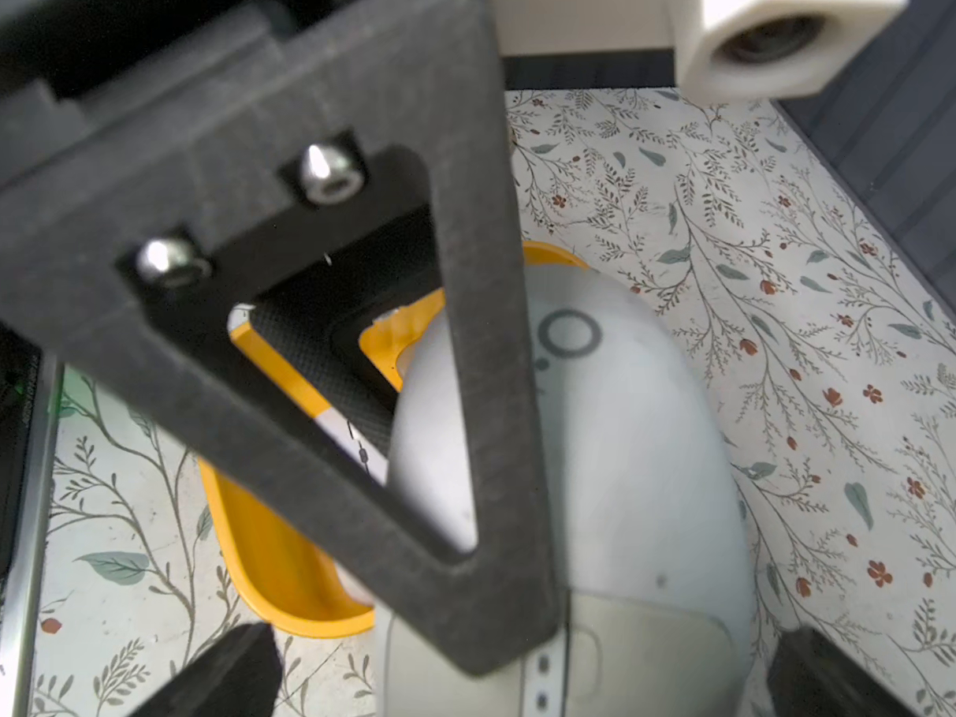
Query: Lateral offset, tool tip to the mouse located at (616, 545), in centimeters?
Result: 1.2 cm right, roughly.
